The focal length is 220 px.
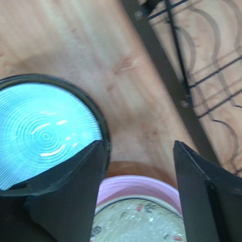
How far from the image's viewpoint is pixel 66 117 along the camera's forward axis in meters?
0.20

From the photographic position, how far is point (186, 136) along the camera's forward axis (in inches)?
10.96

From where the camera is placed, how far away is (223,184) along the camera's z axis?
0.07m

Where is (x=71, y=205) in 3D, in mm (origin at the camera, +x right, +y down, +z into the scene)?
(-19, 33, 85)

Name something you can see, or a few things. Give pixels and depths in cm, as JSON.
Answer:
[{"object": "bowl", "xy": [28, 131], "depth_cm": 21.2}, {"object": "pink plate", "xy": [139, 184], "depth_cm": 25.4}]

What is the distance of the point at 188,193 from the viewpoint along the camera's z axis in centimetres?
10.4

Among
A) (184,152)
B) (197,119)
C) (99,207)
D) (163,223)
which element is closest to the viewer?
(184,152)

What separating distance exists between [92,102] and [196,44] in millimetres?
165

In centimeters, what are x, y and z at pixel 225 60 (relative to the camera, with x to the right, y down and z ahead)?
(13.8, -7.9, 27.5)

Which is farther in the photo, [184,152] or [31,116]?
[31,116]

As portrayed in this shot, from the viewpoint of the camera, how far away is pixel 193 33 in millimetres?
267

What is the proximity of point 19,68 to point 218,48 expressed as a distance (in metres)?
0.24

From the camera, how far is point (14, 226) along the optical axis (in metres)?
0.05

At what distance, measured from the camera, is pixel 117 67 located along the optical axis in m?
0.26

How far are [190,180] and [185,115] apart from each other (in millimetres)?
136

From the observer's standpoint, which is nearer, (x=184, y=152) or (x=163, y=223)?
(x=184, y=152)

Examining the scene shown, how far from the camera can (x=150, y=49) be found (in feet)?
0.72

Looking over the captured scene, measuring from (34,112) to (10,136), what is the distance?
3.2 cm
